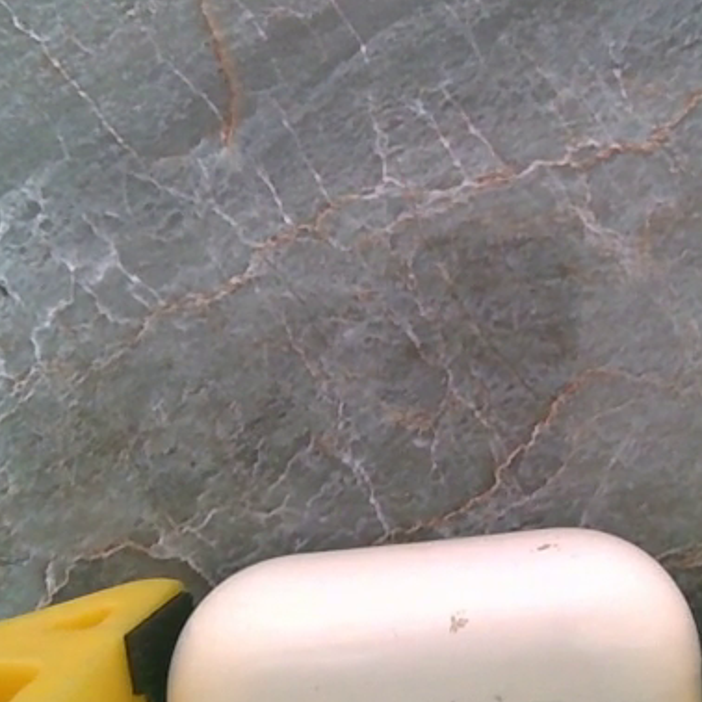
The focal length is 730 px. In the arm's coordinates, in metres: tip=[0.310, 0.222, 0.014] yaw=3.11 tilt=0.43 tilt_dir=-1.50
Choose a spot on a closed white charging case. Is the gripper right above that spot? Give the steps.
Closed white charging case: at (437, 667)
Going straight down, the gripper lands at: (456, 618)
Offset right in the picture ~ -0.001 m
Offset up in the picture ~ 0.004 m
Picture right, in the arm's axes = (cos(yaw), sin(yaw)) = (cos(3.11), sin(3.11)) = (-1.000, 0.032)
Picture up, in the arm's axes = (-sin(yaw), cos(yaw)) = (-0.032, -1.000)
Move = offset right * picture right + offset up * picture up = -0.001 * (-1.000, 0.032) + 0.004 * (-0.032, -1.000) = (0.001, -0.004) m
New position = tip + move = (0.310, 0.222) + (0.001, -0.004) = (0.311, 0.218) m
Distance to move = sqrt(0.001**2 + (-0.004)**2) = 0.004 m
Lined up (within 0.02 m)? 0.004 < 0.02, so yes
